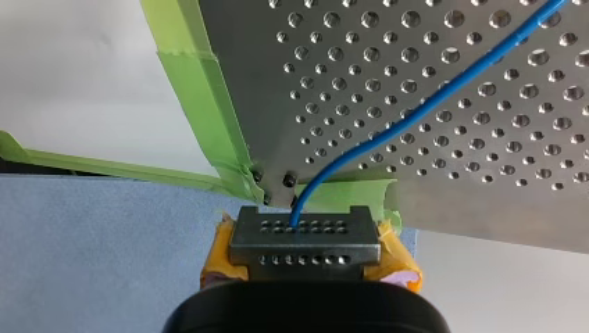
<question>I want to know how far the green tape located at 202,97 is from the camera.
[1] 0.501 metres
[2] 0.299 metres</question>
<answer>[2]</answer>
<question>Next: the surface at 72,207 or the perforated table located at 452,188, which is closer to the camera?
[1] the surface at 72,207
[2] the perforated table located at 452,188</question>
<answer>[2]</answer>
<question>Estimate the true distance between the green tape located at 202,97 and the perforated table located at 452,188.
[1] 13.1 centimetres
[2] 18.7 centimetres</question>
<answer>[2]</answer>
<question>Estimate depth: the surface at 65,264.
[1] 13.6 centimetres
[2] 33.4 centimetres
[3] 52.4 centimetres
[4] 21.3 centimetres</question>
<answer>[3]</answer>
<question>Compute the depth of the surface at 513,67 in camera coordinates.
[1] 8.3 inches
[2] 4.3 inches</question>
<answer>[1]</answer>
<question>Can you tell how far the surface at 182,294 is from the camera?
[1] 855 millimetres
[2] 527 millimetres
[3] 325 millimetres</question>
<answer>[2]</answer>
